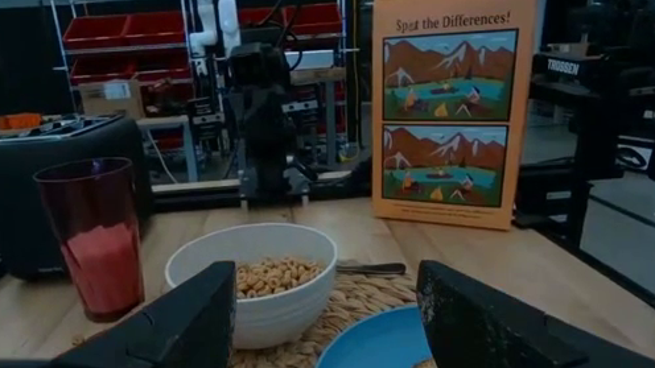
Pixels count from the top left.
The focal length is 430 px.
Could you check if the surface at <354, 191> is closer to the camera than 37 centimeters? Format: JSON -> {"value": false}
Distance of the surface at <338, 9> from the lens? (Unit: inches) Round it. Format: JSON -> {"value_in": 182}
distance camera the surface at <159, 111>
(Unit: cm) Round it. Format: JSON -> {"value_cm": 283}
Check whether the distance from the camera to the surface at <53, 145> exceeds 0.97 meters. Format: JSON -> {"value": false}
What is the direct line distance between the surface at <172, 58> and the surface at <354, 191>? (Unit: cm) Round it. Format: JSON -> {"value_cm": 403}
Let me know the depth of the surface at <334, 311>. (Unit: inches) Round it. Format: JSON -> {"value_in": 16}
